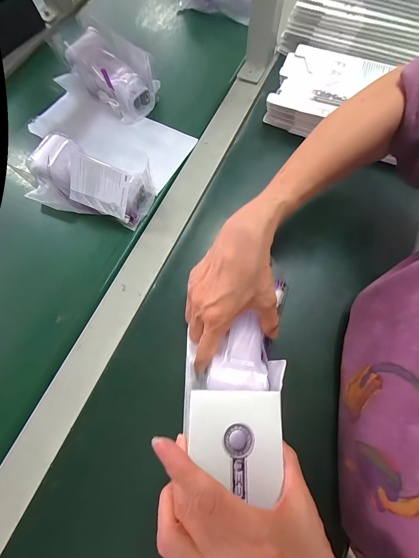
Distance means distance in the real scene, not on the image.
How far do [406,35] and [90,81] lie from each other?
1.647 ft

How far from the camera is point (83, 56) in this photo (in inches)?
16.09

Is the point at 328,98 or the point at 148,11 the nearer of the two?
the point at 328,98

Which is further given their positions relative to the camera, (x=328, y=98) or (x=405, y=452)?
(x=328, y=98)

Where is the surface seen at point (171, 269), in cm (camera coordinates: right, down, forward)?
(-5.2, -1.3, 33.8)

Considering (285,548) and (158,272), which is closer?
(285,548)

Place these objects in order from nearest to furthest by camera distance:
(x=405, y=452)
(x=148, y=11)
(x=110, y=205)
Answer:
(x=405, y=452) → (x=110, y=205) → (x=148, y=11)

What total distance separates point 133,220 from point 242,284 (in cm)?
21.2

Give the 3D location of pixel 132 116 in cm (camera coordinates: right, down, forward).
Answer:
(-13.4, -28.3, 43.0)

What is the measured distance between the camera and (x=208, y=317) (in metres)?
0.237

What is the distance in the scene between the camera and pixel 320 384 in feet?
1.020

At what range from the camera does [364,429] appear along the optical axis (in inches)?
8.74

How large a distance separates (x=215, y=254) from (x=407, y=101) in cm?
21.9

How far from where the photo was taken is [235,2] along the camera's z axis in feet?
1.567

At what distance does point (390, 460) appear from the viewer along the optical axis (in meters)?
0.190

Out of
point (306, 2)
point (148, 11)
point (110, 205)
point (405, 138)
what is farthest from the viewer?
point (148, 11)

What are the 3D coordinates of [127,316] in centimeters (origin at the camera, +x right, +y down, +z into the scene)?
(-10.5, 4.8, 31.7)

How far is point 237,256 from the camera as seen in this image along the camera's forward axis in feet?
0.730

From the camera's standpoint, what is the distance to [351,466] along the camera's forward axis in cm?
23.1

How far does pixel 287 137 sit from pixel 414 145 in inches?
8.42

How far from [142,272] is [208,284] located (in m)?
0.127

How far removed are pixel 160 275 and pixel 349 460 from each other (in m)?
0.283

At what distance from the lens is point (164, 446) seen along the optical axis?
0.167m
